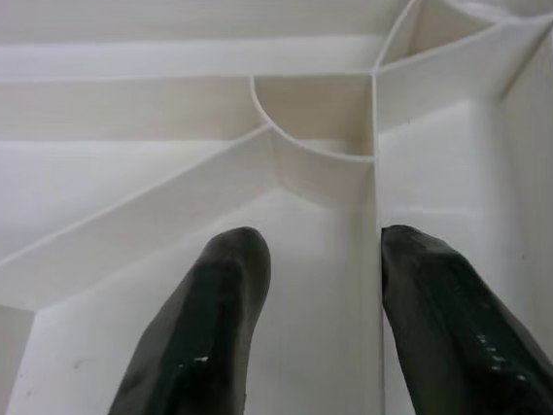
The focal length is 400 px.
Operator: In this picture, how far from the camera is the point at column 397, row 247?
a) 15.0 centimetres
b) 27.0 centimetres
c) 4.6 centimetres
d) 8.3 centimetres
Robot: d)
Operator: So how far away from us is the point at column 458, row 297 in this picture?
a) 4.2 centimetres
b) 6.3 centimetres
Robot: b)
Operator: Estimate how far the point at column 508, row 184 lies from the point at column 515, row 272 in the physical scene.
a) 6.2 centimetres
b) 3.2 centimetres
c) 1.6 centimetres
Robot: b)
Operator: what is distance of the point at column 508, row 60 to the camera
a) 11.6 centimetres
b) 25.1 centimetres
Robot: a)
Operator: Estimate the distance that separates the point at column 397, row 247 and the point at column 441, row 139.
a) 24.3 centimetres
b) 6.3 centimetres
c) 9.8 centimetres
d) 15.5 centimetres
Robot: b)
Operator: Depth of the point at column 515, row 272 from the viewer?
a) 16.9 centimetres
b) 8.0 centimetres
c) 11.7 centimetres
Robot: c)
Operator: How far does the camera sit from the point at column 162, row 231?
a) 13.0 centimetres
b) 28.1 centimetres
Robot: a)
